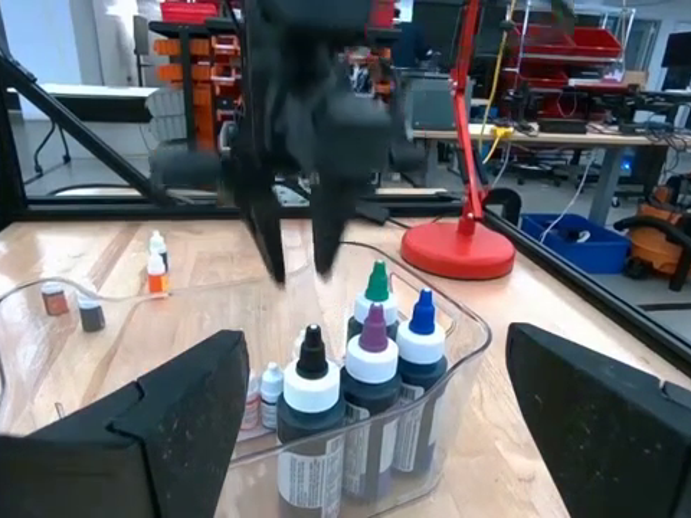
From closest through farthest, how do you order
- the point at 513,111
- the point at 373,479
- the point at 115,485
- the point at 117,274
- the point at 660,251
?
the point at 115,485 → the point at 373,479 → the point at 117,274 → the point at 660,251 → the point at 513,111

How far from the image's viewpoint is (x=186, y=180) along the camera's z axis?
0.852ft

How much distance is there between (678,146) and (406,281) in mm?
2853

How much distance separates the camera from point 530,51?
3.476 metres

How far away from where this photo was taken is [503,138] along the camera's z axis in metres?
2.336

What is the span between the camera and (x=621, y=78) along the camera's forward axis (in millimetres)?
3609

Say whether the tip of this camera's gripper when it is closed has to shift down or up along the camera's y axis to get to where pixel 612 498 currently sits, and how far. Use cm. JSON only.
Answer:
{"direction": "down", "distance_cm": 1.8}

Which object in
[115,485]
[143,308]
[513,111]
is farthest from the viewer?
[513,111]

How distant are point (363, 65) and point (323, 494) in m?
2.193

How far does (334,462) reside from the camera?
225 mm

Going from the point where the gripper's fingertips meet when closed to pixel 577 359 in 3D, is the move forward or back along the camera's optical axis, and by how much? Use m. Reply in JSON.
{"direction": "back", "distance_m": 0.026}

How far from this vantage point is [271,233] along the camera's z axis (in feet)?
1.002

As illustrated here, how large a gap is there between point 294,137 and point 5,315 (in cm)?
35.9

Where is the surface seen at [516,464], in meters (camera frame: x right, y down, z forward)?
(0.112, 0.135, 0.308)

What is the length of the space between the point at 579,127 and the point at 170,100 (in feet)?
7.555

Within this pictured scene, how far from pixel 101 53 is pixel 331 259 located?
4988mm

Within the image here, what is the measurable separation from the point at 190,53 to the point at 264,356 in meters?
2.321

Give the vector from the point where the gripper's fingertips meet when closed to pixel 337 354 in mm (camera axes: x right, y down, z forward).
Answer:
(-15, 65, 300)

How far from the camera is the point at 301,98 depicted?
27.1 centimetres

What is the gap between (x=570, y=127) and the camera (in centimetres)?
268.6

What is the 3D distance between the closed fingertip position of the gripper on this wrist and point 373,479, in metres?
0.172

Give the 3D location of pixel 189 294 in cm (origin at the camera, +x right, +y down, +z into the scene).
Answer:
(-16.7, 3.8, 49.5)

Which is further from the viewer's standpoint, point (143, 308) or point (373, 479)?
point (143, 308)

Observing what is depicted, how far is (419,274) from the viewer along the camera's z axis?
57.8cm

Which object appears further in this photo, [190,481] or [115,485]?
[190,481]

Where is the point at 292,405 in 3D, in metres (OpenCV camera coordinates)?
(-0.026, 0.071, 0.225)
